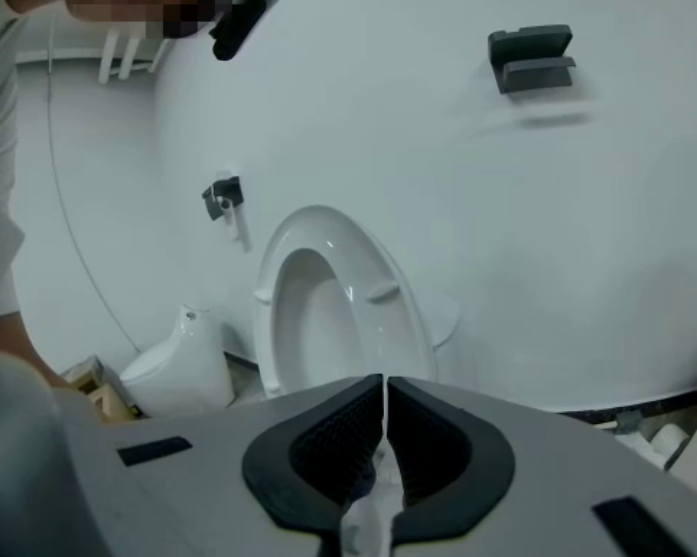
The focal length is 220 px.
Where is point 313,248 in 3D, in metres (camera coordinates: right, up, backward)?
(-0.050, 0.042, -0.316)

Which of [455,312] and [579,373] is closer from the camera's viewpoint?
[455,312]

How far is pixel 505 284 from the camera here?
44.4cm

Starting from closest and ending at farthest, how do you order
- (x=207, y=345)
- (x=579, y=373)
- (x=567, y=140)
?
(x=567, y=140), (x=579, y=373), (x=207, y=345)

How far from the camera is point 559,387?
1.409 ft

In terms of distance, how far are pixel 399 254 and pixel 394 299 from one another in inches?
13.46

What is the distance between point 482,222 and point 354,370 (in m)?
0.414

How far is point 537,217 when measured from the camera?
0.354 m

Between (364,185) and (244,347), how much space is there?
1339 mm

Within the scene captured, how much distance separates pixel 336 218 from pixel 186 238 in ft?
5.150

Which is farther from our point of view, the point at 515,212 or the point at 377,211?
the point at 377,211

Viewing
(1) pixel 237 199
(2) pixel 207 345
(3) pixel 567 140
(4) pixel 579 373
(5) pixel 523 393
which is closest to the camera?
(3) pixel 567 140

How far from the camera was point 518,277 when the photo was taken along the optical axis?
42.0 cm

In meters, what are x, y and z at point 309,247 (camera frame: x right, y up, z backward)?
(-0.058, 0.045, -0.321)

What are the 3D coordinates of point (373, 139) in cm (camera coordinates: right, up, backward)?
(5.3, 35.7, -49.9)

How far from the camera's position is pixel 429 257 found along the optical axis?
532 mm

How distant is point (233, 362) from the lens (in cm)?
161.7

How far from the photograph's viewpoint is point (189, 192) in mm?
1151

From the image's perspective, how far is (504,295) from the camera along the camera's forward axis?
1.489ft

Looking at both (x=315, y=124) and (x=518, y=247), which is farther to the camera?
(x=315, y=124)

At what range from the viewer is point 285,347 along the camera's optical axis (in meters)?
0.439

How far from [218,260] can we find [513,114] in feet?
4.597

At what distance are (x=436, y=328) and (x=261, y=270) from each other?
0.326 m
